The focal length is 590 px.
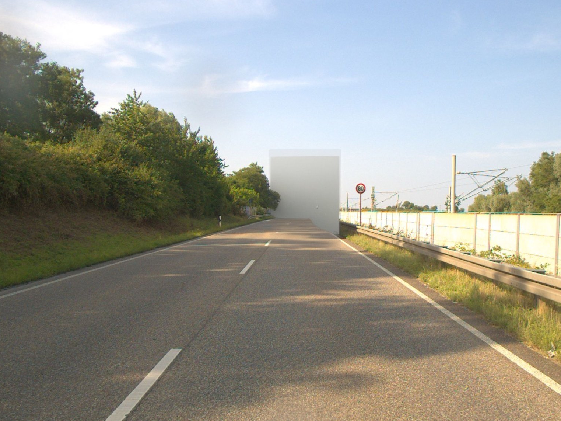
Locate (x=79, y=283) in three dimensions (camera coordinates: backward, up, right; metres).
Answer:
(-12.50, -1.44, -4.14)

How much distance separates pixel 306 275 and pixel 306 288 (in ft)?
7.26

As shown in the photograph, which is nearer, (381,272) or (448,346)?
(448,346)

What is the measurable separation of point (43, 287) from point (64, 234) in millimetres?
13138

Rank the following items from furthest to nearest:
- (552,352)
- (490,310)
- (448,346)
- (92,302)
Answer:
(92,302), (490,310), (448,346), (552,352)

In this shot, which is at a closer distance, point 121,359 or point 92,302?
point 121,359

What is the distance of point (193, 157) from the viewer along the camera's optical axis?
56065mm

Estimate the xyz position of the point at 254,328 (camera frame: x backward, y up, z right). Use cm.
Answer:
(-789, -149, -34)

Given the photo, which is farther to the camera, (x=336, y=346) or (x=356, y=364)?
(x=336, y=346)

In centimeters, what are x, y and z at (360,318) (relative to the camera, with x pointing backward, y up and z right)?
(-864, -150, 118)

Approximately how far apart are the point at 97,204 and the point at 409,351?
103 ft

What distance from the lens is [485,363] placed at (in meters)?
6.08

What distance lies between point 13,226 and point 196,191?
37.9 meters

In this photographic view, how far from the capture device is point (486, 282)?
39.3ft

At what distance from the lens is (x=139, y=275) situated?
46.6 feet

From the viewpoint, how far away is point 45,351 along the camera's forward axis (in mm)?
6552

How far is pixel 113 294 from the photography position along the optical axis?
10.9 meters

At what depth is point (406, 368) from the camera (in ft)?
19.3

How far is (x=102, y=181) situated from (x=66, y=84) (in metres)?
25.2

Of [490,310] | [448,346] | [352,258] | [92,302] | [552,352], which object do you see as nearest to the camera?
[552,352]

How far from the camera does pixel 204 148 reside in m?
67.6

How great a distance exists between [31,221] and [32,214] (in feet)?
4.69

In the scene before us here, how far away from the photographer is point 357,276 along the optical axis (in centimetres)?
1437
